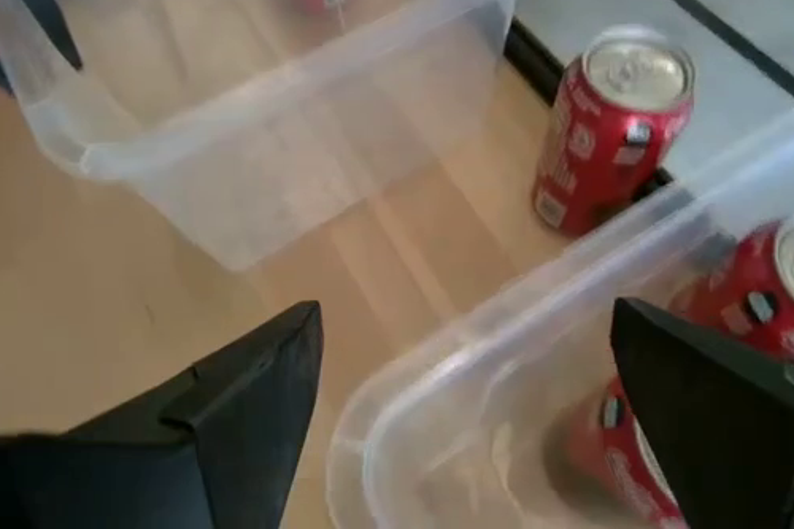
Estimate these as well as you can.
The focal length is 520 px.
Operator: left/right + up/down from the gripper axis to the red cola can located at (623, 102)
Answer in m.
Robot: Right by 0.084 meters, up by 0.033 meters
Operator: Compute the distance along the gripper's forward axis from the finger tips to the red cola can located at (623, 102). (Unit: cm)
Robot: 15.6 centimeters
